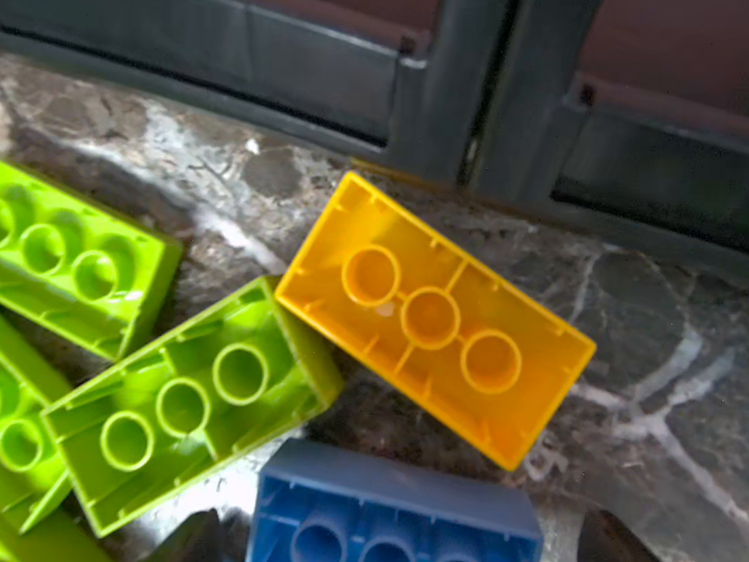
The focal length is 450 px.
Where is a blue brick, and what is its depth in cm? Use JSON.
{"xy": [394, 555], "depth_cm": 10.6}
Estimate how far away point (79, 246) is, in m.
0.121
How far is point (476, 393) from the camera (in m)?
0.102
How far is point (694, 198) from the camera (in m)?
0.078
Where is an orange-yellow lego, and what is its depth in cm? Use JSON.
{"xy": [394, 292], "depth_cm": 10.2}
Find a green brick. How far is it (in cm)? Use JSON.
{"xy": [236, 374], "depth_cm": 10.7}
